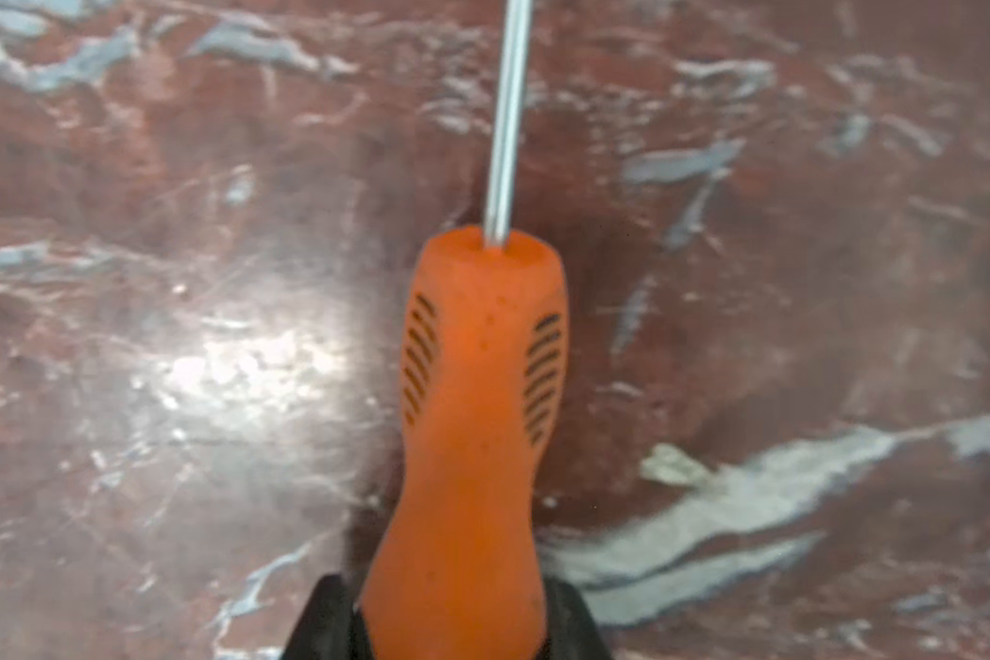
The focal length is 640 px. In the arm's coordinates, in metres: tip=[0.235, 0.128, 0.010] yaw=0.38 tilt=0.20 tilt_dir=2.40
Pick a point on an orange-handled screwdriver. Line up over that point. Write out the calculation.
Orange-handled screwdriver: pixel (452, 593)
Spot straight below the gripper: (463, 614)
Error right in the picture ≈ 0.000 m
Error up in the picture ≈ 0.022 m
Picture right, in the arm's axes = (cos(yaw), sin(yaw)) = (cos(0.38), sin(0.38)) = (0.929, 0.371)
Picture up, in the arm's axes = (-sin(yaw), cos(yaw)) = (-0.371, 0.929)
Move = error right × picture right + error up × picture up = 0.000 × (0.929, 0.371) + 0.022 × (-0.371, 0.929) = (-0.008, 0.020) m
Goal = tip + move = (0.235, 0.128) + (-0.008, 0.020) = (0.227, 0.148) m
Length of the move = √((-0.008)² + 0.020²) = 0.022 m
Lined up to begin with (within 0.02 m)? 0.022 ≥ 0.02, so no
